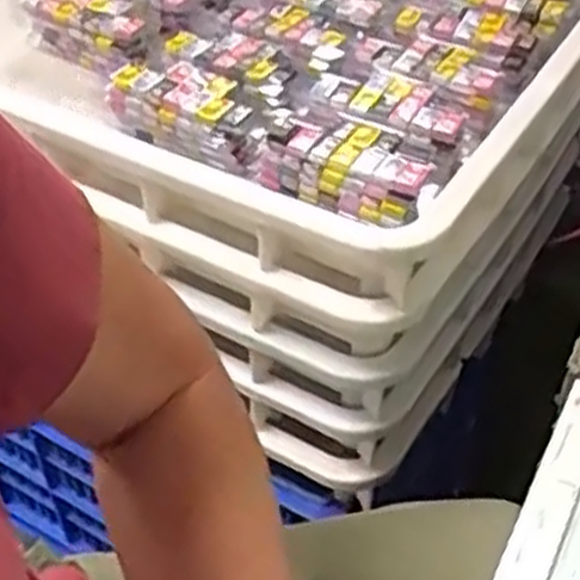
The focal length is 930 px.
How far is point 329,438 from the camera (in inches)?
29.86

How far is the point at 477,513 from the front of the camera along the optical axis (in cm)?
60.7

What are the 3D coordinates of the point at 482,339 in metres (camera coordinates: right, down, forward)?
(0.173, 0.044, 0.842)

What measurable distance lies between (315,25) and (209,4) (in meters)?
0.122

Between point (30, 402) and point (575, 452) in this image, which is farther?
point (575, 452)

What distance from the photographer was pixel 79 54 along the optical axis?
0.788 m

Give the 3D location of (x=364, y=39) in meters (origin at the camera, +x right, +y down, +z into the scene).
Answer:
(0.062, -0.207, 0.759)

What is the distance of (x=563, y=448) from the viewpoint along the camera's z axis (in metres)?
0.562

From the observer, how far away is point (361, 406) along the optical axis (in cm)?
71.8

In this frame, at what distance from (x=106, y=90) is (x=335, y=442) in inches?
13.24

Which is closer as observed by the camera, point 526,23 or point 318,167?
point 318,167

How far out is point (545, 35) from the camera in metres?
0.782

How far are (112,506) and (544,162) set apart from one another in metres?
0.503

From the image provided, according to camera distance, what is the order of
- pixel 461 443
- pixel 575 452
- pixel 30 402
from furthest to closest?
1. pixel 461 443
2. pixel 575 452
3. pixel 30 402

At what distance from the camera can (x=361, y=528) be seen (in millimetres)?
599

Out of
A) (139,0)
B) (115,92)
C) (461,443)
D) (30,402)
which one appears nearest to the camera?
(30,402)

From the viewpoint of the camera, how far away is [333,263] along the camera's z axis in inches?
24.88

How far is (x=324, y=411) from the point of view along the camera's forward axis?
726mm

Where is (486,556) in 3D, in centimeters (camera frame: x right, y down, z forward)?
(11.9, 16.1, 57.7)

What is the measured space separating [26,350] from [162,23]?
560mm

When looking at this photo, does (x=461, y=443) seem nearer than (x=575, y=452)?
No

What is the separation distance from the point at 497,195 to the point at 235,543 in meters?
0.435

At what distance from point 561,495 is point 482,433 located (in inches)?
24.62
